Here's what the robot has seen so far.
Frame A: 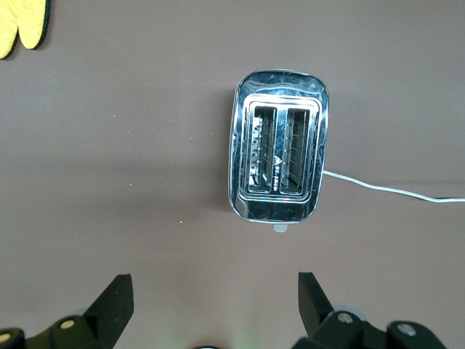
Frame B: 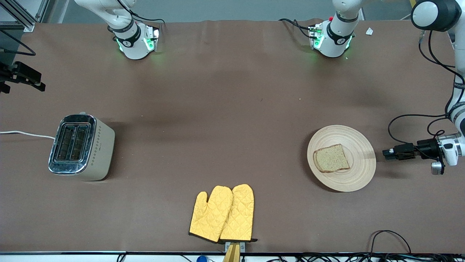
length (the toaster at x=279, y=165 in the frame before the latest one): 0.244 meters
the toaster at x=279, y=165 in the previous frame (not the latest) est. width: 0.155 meters
